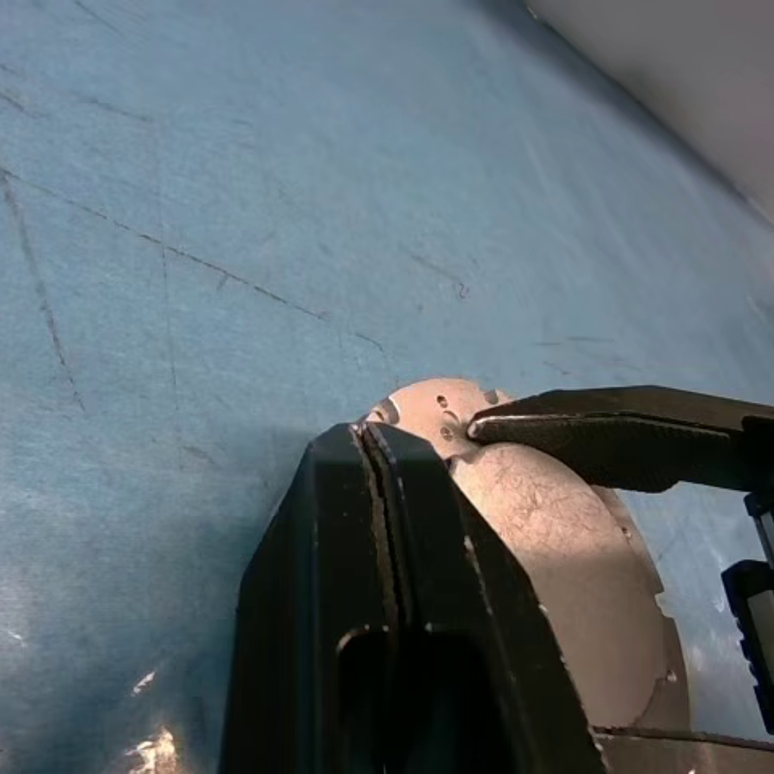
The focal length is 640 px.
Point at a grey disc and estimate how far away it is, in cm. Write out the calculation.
Pixel: (565, 566)
Edges: (436, 379), (656, 683)
Apparent span = sqrt((656 - 436)^2 + (683 - 379)^2) = 375 px
Actual span: about 7.4 cm
Distance from the camera = focal length * actual span / apparent span = 640 * 7.4 / 375 = 12.6 cm
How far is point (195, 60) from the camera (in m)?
0.22
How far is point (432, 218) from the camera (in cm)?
26.3
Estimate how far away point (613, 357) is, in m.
0.30
